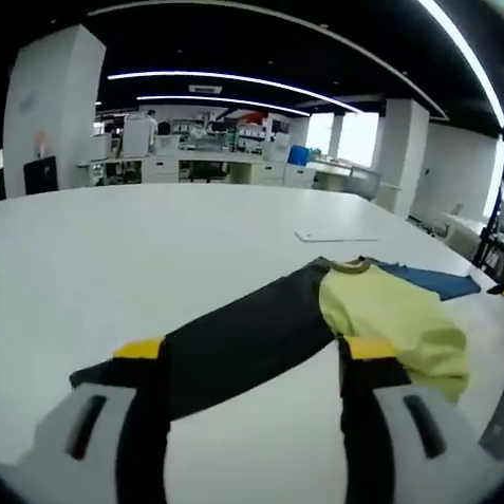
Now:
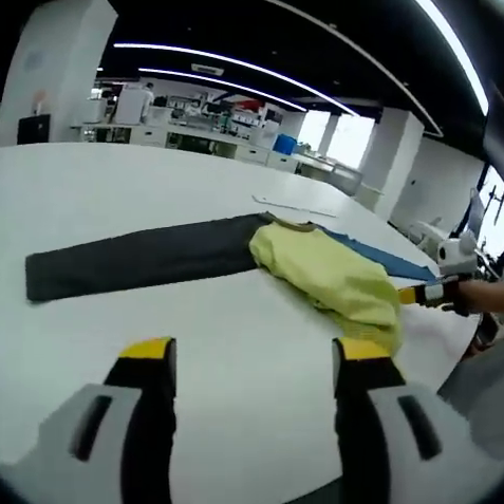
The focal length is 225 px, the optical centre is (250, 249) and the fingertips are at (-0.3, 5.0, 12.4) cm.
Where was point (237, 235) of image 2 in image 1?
[305, 300]
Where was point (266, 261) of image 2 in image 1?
[343, 329]
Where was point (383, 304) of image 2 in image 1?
[458, 351]
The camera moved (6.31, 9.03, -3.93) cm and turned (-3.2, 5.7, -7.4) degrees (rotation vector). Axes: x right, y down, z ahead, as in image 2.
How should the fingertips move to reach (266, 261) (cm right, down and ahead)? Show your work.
Match in image 1: (343, 329)
Lens distortion: too large to triangulate
Estimated depth ≈ 32.2 cm
Right of the camera = (x - centre x) × depth / focal length = (266 - 250) × 32.2 / 225 = 2.3 cm
Down from the camera = (y - centre y) × depth / focal length = (261 - 249) × 32.2 / 225 = 1.7 cm
From the fingertips = (right, down, depth) - fingertips = (2.3, 1.7, 32.2) - (-0.3, 5.0, 12.4) = (2.6, -3.3, 19.8) cm
Is that point where the fingertips would close? no
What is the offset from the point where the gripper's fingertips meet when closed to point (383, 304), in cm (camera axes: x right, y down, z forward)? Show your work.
Match in image 1: (458, 351)
Lens distortion: too large to triangulate
Estimated depth ≈ 25.1 cm
Right of the camera ≈ 17.3 cm
Down from the camera ≈ 7.2 cm
From the fingertips = (right, down, depth) - fingertips = (17.3, 7.2, 25.1) - (-0.3, 5.0, 12.4) = (17.6, 2.2, 12.7) cm
Is that point where the fingertips would close? no
